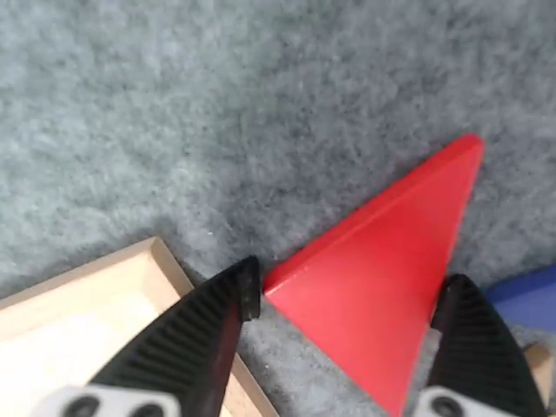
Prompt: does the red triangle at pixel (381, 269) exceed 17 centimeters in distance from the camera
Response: No.

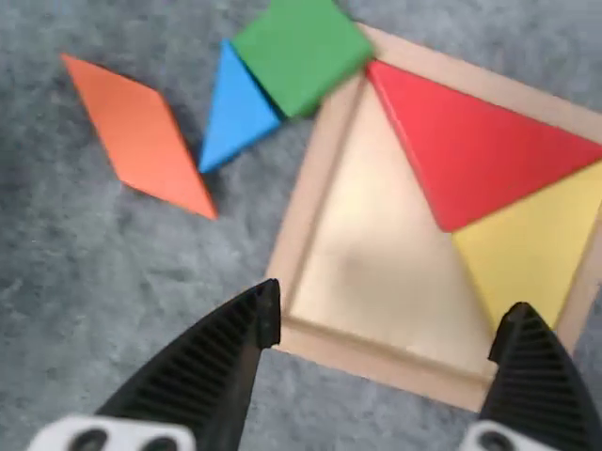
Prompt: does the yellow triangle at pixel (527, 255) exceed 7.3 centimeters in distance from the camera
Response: Yes.

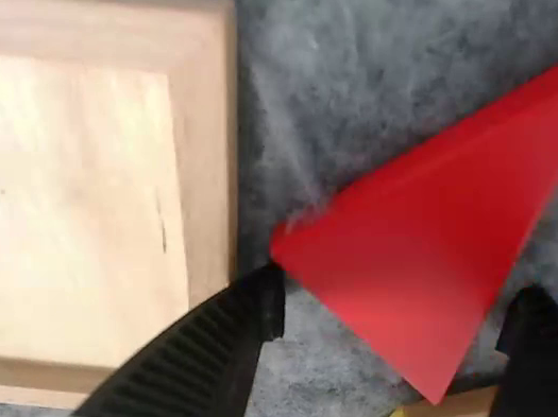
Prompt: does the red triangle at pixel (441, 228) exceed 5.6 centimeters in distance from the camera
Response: Yes.

